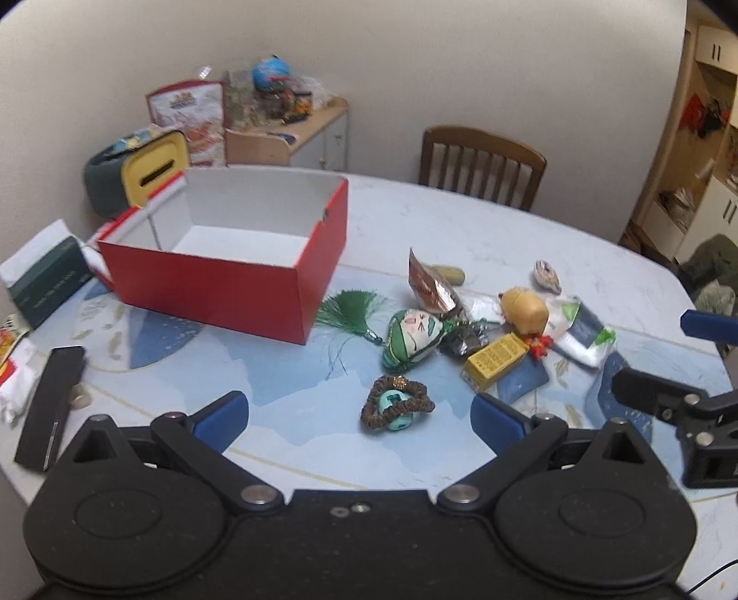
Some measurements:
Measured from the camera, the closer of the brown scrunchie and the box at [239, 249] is the brown scrunchie.
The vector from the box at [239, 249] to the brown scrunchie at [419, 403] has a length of 36.2 centimeters.
